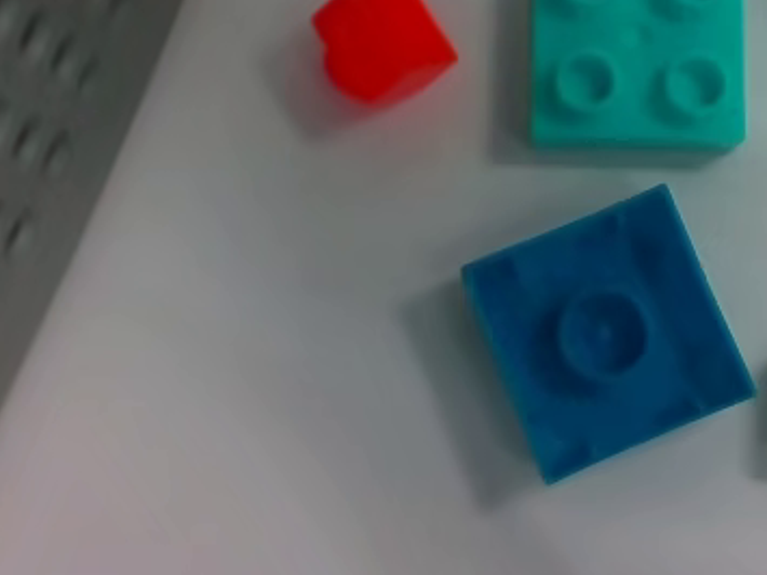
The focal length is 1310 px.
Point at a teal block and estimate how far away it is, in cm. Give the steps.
Pixel: (634, 9)
Endpoints: (532, 41), (742, 41)
Span in the image = 742 − 532 = 210 px
Real span ≈ 3.1 cm
Depth = focal length × real span / span in the image = 1310 × 3.1 / 210 = 19.3 cm
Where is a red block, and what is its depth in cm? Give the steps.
Pixel: (385, 42)
Endpoints: (327, 72), (427, 8)
Span in the image = √((427 − 327)² + (72 − 8)²) = 119 px
Real span ≈ 1.8 cm
Depth = focal length × real span / span in the image = 1310 × 1.8 / 119 = 19.8 cm
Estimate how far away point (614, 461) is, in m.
0.190
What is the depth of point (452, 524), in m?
0.189
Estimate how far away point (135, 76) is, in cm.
18.1
